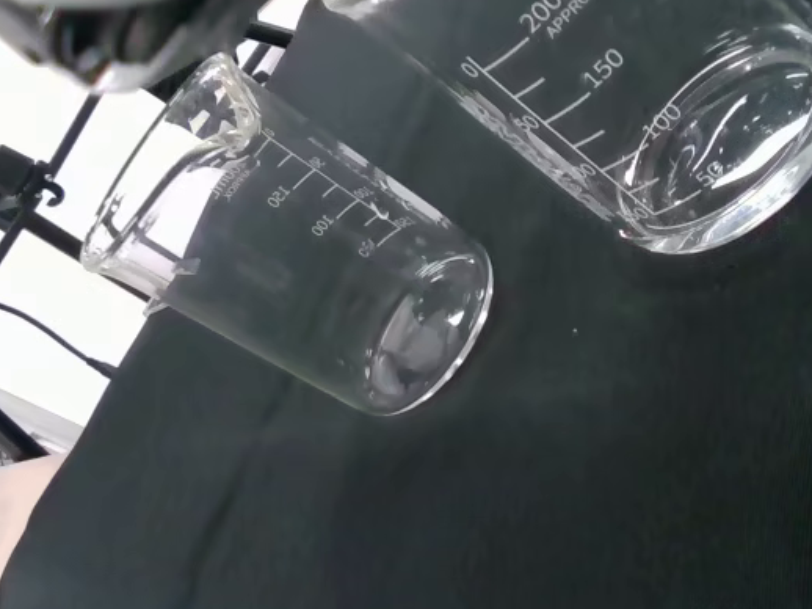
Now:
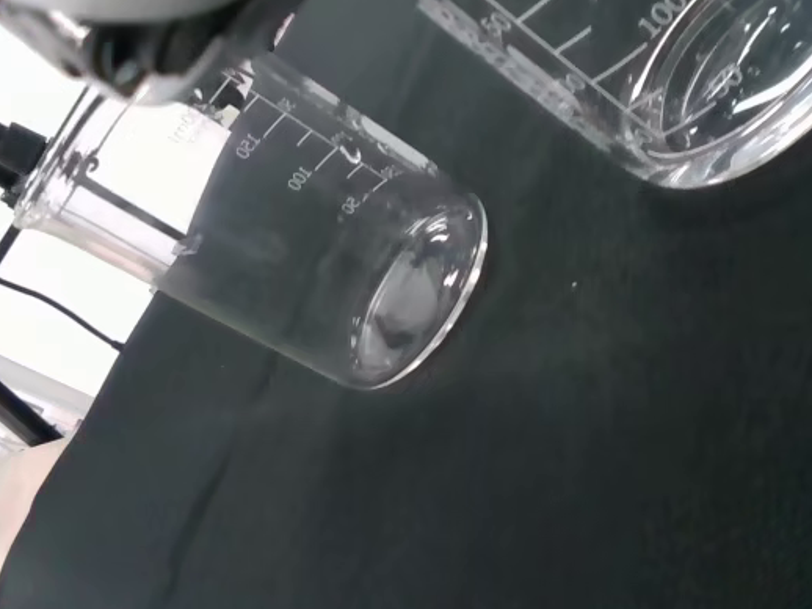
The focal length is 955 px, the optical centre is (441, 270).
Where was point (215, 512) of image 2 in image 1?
[232, 525]
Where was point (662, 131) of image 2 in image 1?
[655, 209]
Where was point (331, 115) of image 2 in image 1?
[357, 173]
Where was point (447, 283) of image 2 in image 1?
[455, 322]
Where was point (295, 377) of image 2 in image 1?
[307, 402]
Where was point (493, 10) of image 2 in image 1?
[525, 113]
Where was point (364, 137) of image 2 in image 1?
[387, 193]
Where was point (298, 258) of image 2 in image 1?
[328, 299]
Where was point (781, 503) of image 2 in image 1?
[752, 517]
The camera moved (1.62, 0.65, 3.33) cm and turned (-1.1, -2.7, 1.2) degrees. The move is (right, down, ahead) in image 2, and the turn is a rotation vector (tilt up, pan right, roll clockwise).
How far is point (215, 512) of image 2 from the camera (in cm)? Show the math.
In image 1: (232, 525)
Lens distortion: small
Corrected for the turn = (232, 525) rotated by (1.1, 2.7, -1.2) degrees = (285, 507)
Disparity in x = 285 - 215 = 70 px
Pixels from centre = 285 - 441 = -156 px
Depth = (focal length * move right - pixels from centre * move ahead) / disparity = (955 * 1.62 - (-156) * 3.33) / 70 = (1547.1 - (-519.48)) / 70 = 2066.58 / 70 = 29.5 cm
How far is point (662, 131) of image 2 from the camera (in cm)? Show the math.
In image 1: (655, 209)
Lens distortion: small
Corrected for the turn = (655, 209) rotated by (1.1, 2.7, -1.2) degrees = (702, 185)
Disparity in y = 185 - 131 = 54 px
Pixels from centre = 185 - 270 = -85 px
Depth = (focal length * move down - pixels from centre * move ahead) / disparity = (955 * 0.65 - (-85) * 3.33) / 54 = (620.75 - (-283.05)) / 54 = 903.8 / 54 = 16.7 cm
